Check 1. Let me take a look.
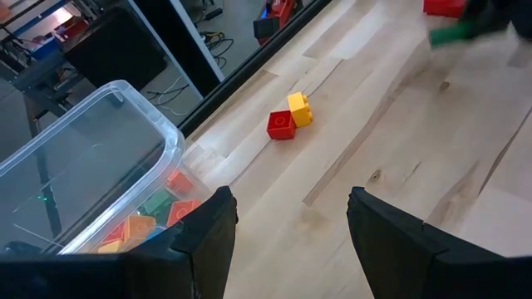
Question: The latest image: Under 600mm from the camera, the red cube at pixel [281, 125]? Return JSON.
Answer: {"value": true}

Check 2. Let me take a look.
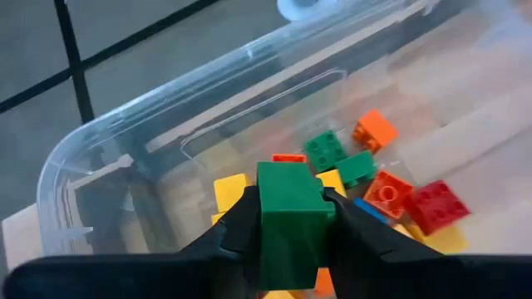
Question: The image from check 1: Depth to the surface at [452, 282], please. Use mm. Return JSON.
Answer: {"value_mm": 53}

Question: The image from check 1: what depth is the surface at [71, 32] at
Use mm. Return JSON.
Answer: {"value_mm": 2168}

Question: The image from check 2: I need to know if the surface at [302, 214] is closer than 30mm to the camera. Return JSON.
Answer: {"value": false}

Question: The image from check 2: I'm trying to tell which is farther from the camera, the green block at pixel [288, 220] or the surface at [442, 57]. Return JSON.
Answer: {"value": "surface at [442, 57]"}

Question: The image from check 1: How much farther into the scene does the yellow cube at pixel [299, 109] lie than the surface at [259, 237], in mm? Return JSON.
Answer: {"value_mm": 46}

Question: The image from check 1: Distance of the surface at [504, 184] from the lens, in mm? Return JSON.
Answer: {"value_mm": 237}

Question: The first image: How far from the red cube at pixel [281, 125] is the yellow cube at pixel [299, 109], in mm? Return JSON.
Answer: {"value_mm": 31}

